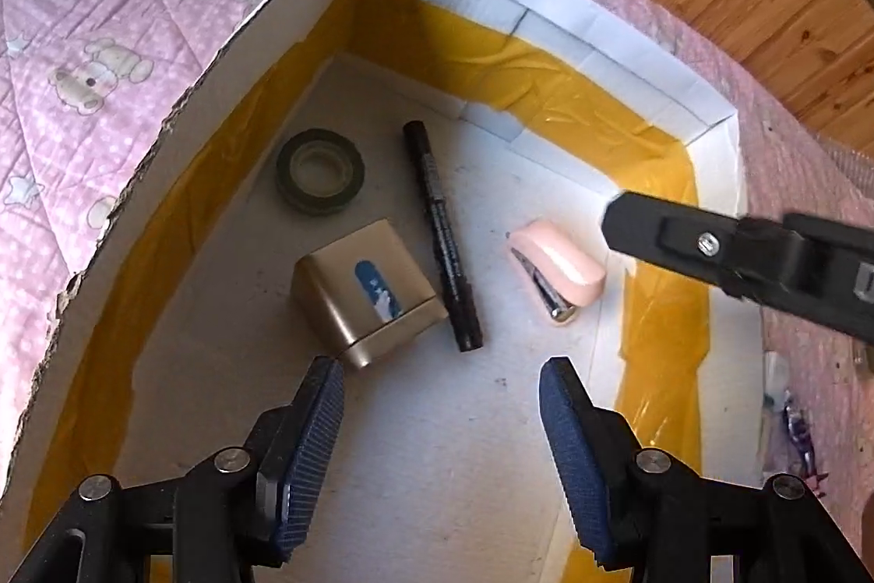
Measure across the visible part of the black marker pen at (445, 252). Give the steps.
Physical span ≈ 13.4 cm
Edges: (409, 121), (472, 350)
Apparent span = √((472 - 409)² + (350 - 121)²) = 238 px
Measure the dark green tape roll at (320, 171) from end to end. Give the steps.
Physical span ≈ 4.7 cm
Edges: (276, 172), (364, 172)
Apparent span = 364 - 276 = 88 px
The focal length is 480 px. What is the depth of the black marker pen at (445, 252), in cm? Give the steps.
Depth = focal length · physical span / apparent span = 480 · 13.4 / 238 = 27.0 cm
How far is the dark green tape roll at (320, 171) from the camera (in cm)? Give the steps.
Depth = focal length · physical span / apparent span = 480 · 4.7 / 88 = 25.6 cm
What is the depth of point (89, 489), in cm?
6.1
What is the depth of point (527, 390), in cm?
25.2
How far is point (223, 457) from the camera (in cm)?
7.6
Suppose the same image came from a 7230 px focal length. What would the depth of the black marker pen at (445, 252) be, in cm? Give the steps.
Depth = focal length · physical span / apparent span = 7230 · 13.4 / 238 = 407.1 cm
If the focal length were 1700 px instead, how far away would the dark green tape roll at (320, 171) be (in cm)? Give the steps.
Depth = focal length · physical span / apparent span = 1700 · 4.7 / 88 = 90.8 cm
